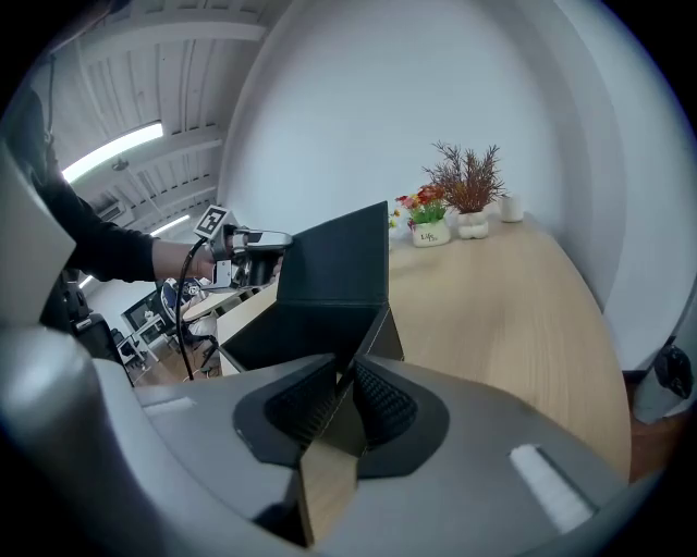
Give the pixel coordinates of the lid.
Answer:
(337, 259)

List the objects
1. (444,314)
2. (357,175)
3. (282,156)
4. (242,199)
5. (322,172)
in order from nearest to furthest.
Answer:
(444,314)
(357,175)
(322,172)
(282,156)
(242,199)

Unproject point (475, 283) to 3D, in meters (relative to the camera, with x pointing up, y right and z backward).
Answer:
(-0.014, 0.236, -0.264)

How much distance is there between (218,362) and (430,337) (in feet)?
7.358

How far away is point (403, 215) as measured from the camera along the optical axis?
1.906 feet

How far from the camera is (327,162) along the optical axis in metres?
1.039

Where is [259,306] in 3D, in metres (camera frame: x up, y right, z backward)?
(-0.111, -0.327, -0.551)

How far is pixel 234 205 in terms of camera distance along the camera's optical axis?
2.717 meters

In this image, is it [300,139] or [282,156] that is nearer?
[300,139]

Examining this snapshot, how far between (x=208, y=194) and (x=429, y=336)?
5349 mm

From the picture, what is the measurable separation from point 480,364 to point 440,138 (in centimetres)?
88.0

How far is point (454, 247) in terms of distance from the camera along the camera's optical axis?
42.6 centimetres

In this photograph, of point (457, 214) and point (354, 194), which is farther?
point (354, 194)

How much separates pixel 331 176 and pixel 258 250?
1064 millimetres

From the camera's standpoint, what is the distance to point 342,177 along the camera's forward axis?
1.034m

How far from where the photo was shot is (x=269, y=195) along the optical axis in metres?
1.730

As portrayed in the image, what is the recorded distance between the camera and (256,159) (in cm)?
154.5

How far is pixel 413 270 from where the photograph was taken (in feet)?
1.316
